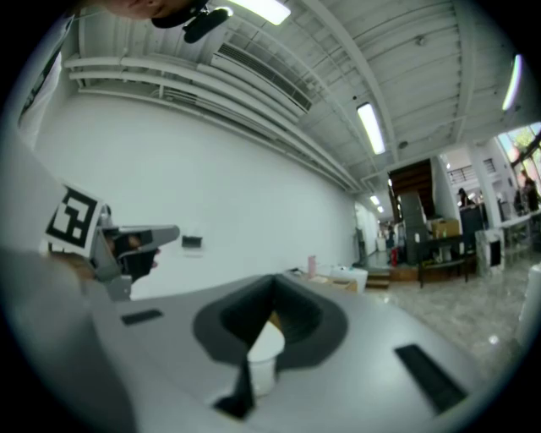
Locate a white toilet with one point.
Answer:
(263, 355)

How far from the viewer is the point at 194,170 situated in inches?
45.88

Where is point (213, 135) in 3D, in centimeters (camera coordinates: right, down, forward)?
(-74.1, -96.3, 136.7)

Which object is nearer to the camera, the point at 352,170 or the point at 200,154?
the point at 200,154

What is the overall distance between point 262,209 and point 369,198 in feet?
16.134

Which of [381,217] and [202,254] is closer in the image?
[202,254]

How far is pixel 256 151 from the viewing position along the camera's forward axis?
69.33 inches

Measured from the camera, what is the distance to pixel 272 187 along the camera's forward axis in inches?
70.79

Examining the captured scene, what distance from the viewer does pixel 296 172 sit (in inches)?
89.11

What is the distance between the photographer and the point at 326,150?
248.1 centimetres

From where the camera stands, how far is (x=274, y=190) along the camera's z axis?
71.02 inches

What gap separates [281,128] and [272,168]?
604mm

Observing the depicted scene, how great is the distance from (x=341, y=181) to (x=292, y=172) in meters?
1.896

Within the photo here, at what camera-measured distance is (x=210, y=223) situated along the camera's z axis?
3.842 feet

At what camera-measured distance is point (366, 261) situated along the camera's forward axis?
10.878 feet

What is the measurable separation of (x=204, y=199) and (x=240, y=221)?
445mm

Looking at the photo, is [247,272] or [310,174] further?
[310,174]

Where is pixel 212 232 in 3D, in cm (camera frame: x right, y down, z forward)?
(-58.5, 19.0, 116.3)
